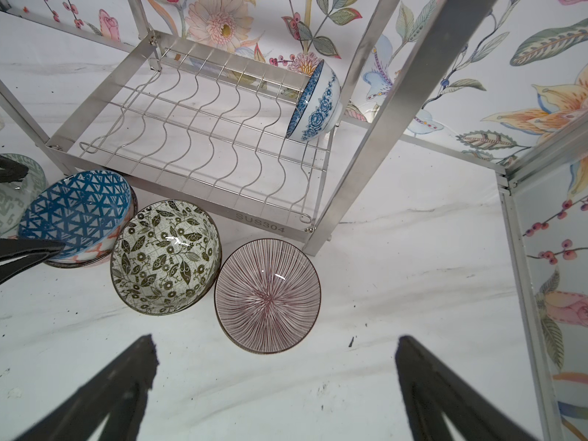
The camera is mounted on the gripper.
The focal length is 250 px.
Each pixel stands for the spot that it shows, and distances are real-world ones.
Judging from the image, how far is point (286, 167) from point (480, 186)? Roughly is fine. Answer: Looks like 37 cm.
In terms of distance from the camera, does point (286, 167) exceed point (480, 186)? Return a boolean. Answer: False
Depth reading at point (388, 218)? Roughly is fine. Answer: That's 42 cm.
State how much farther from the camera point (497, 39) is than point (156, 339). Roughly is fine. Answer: About 10 cm further away.
